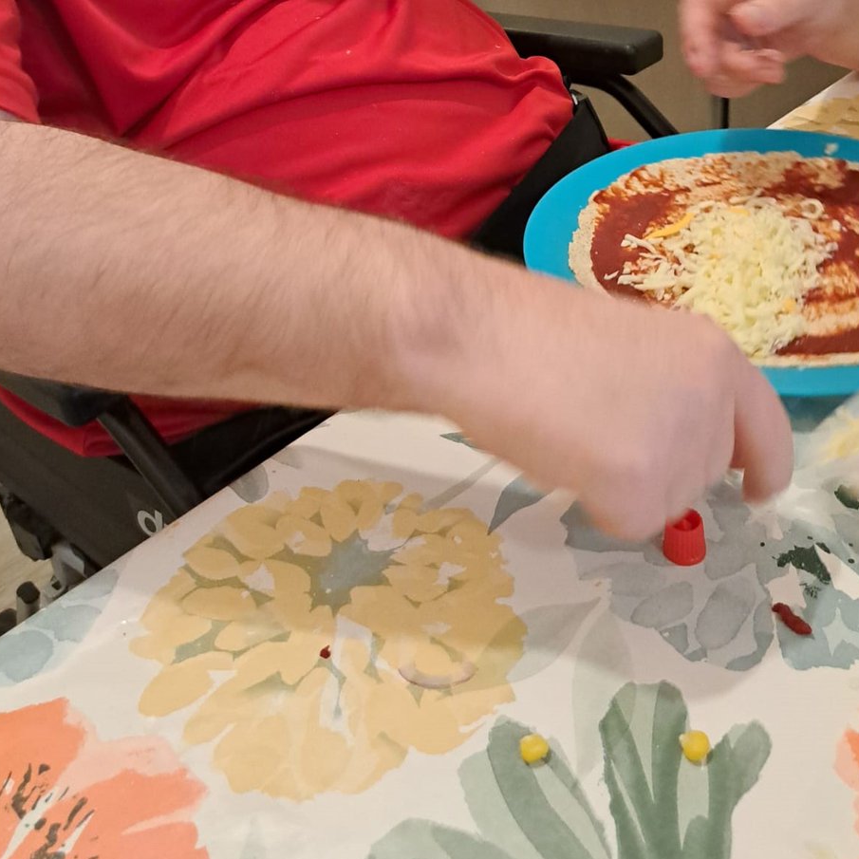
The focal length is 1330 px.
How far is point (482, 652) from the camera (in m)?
0.592
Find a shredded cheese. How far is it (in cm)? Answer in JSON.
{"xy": [736, 267], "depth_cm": 72.0}
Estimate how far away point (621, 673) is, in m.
0.580
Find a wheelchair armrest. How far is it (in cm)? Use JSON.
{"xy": [584, 46], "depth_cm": 91.0}
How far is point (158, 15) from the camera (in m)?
0.754
